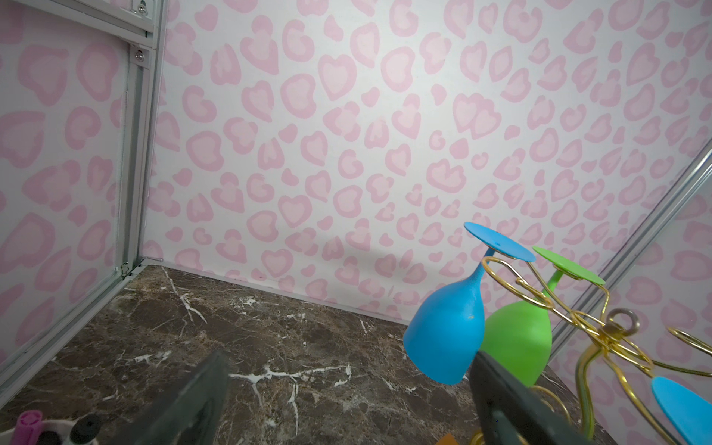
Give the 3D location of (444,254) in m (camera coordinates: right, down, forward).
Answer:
(0.228, 0.077, 0.663)

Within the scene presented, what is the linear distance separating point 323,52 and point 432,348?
481 mm

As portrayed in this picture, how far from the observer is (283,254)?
0.58 meters

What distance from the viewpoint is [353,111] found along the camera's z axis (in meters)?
0.50

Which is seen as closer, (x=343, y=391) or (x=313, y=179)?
(x=343, y=391)

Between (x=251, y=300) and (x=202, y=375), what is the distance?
1.627 feet

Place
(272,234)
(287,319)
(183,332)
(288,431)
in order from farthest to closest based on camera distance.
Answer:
(272,234) → (287,319) → (183,332) → (288,431)

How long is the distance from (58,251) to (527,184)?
35.91 inches

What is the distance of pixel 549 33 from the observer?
51.2 centimetres

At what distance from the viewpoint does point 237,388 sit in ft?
1.23

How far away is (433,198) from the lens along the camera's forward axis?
600mm

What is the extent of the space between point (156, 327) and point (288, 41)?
50.5cm

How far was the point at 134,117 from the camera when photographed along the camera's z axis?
408mm

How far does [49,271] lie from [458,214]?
0.76 meters

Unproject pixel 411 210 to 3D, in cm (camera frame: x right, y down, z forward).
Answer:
(12.9, -2.6, 60.1)

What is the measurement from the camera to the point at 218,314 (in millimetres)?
468

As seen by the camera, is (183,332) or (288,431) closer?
(288,431)

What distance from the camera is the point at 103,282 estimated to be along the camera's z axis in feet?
1.52

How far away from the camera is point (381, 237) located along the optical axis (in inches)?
24.13

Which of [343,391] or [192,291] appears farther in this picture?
[192,291]

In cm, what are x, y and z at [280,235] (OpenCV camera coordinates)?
(-17.3, 2.7, 56.6)

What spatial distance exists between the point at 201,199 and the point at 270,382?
35.6 centimetres

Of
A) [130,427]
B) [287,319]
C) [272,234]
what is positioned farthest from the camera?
[272,234]
